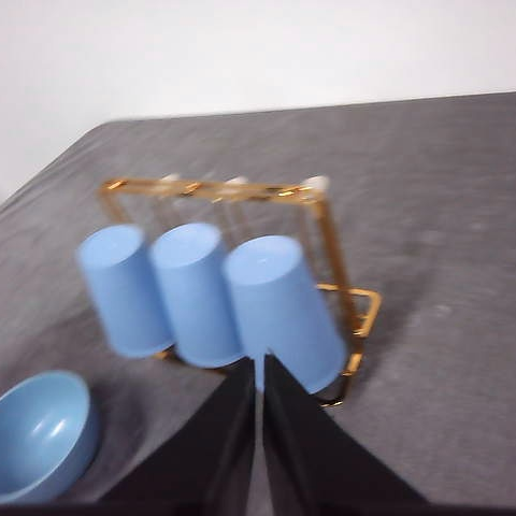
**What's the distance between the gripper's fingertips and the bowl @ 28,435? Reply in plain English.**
Measured at the fingertips, my distance to the bowl @ 28,435 is 16.8 inches.

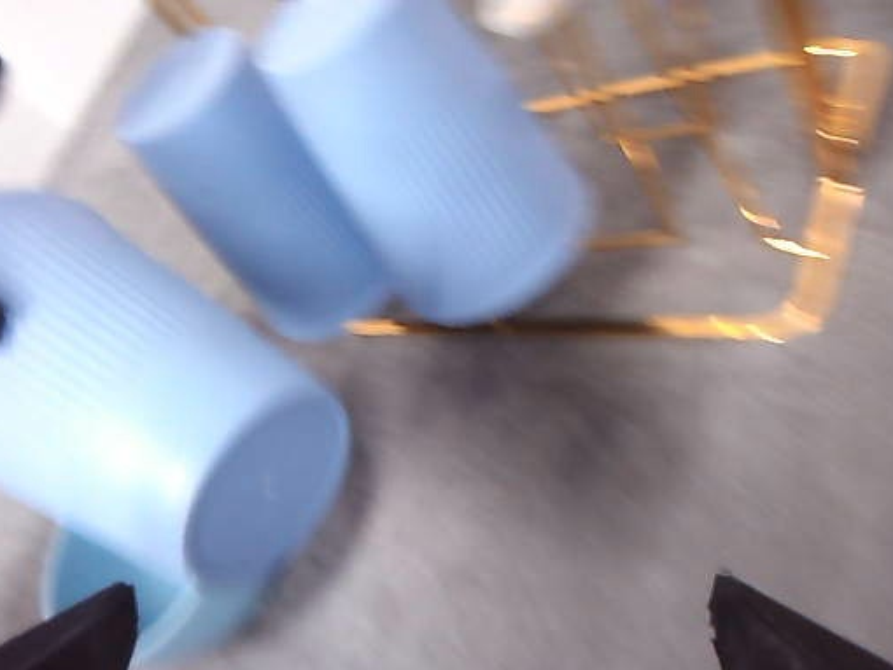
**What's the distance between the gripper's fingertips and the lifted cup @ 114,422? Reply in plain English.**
Measured at the fingertips, my distance to the lifted cup @ 114,422 is 4.1 inches.

